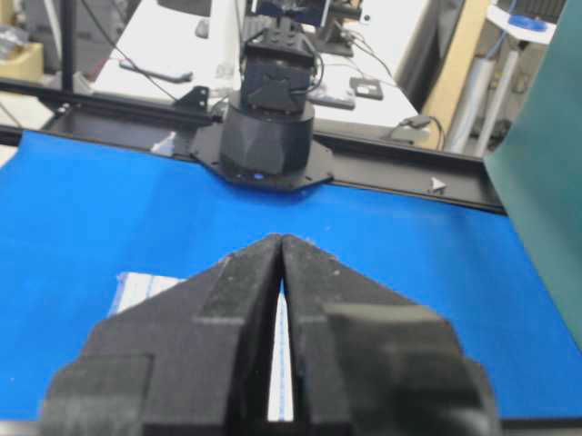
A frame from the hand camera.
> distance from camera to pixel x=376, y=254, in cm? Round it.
60 centimeters.
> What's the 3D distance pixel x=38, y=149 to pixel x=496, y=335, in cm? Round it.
53 centimeters.
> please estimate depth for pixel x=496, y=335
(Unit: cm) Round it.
52 centimeters.
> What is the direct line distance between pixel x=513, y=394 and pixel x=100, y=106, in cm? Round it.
62 centimeters.
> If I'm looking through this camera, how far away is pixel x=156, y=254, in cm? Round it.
53 centimeters.
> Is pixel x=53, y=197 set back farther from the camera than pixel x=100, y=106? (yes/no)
No.
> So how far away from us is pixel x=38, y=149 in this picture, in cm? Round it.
67 centimeters.
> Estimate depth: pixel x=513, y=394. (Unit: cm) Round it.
46 centimeters.
